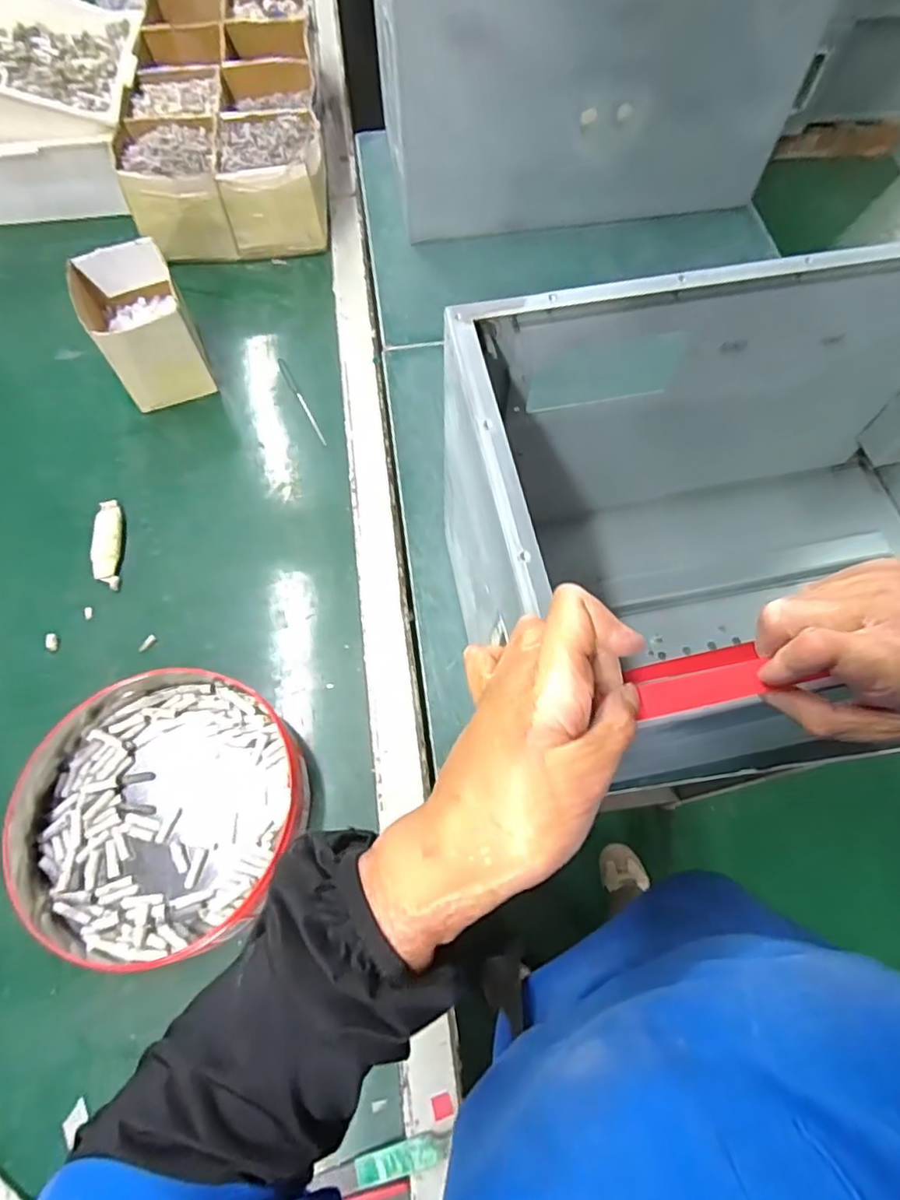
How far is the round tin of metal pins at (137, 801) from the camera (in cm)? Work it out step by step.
Edges: (3, 820), (307, 820)
Real span ~ 28.7 cm
Span in pixels = 307 - 3 = 304 px
Focal length ~ 610 px
Depth = focal length * real span / span in pixels = 610 * 28.7 / 304 = 57.6 cm
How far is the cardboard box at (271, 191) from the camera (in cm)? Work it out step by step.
Edges: (272, 114), (272, 259)
Real span ~ 21.2 cm
Span in pixels = 259 - 114 = 145 px
Depth = focal length * real span / span in pixels = 610 * 21.2 / 145 = 89.2 cm
